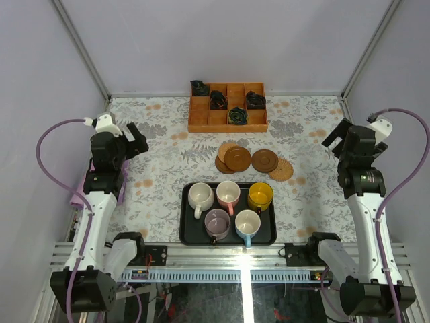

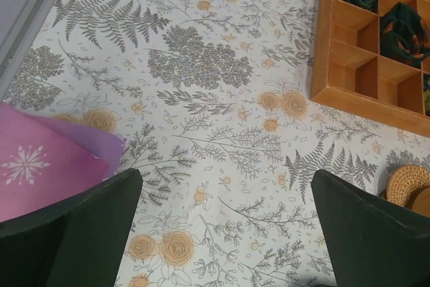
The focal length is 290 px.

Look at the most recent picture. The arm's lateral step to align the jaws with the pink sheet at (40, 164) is 0.189 m to the left.
